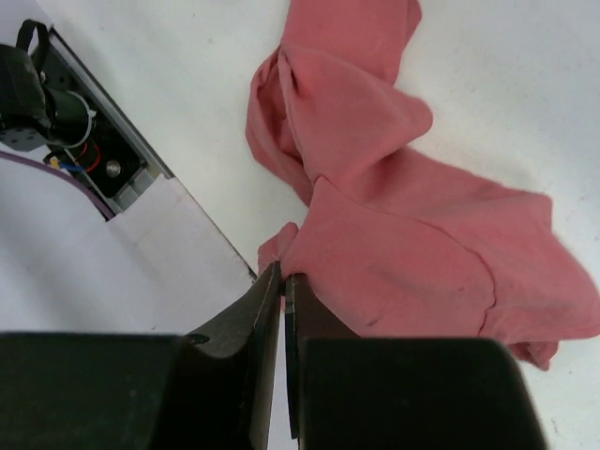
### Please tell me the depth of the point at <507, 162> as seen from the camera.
approximately 34.6 cm

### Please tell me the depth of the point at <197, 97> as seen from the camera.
approximately 41.0 cm

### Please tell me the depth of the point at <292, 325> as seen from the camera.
approximately 8.9 cm

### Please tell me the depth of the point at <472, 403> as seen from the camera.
approximately 3.1 cm

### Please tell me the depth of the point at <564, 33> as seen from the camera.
approximately 32.4 cm

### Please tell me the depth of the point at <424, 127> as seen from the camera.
approximately 34.0 cm

